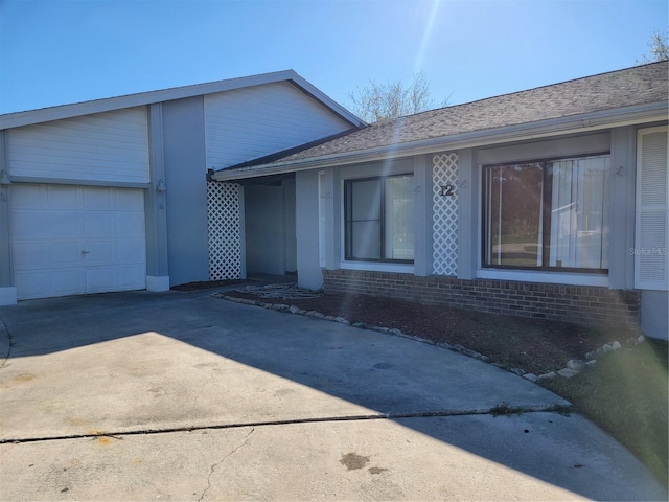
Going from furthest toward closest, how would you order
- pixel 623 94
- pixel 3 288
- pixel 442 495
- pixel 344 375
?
pixel 3 288
pixel 623 94
pixel 344 375
pixel 442 495

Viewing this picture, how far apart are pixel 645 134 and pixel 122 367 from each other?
283 inches

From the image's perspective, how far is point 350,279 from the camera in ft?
32.7

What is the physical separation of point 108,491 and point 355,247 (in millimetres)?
7556

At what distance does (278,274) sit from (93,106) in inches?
282

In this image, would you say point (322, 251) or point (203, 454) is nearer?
point (203, 454)

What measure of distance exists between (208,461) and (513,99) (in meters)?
8.86

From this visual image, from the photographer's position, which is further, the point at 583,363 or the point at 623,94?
the point at 623,94

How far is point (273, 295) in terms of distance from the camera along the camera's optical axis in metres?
10.2

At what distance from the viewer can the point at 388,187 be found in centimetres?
950

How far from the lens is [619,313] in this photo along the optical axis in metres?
6.54

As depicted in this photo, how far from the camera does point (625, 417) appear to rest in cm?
399

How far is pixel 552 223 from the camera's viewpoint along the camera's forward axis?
24.3ft

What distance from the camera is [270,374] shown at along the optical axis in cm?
518

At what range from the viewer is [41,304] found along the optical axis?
9.50 metres

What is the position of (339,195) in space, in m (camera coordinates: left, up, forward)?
(-0.10, 1.19, 10.14)

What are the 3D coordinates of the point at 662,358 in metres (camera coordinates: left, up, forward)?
(-3.90, -1.28, 5.69)

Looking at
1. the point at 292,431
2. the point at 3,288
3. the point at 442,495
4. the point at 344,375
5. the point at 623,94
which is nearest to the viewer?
the point at 442,495

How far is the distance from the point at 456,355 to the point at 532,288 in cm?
228

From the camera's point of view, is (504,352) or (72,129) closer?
(504,352)

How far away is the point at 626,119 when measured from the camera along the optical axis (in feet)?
19.1

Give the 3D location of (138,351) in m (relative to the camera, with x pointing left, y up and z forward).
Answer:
(2.52, -1.30, 6.14)

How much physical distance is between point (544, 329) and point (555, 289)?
724 mm
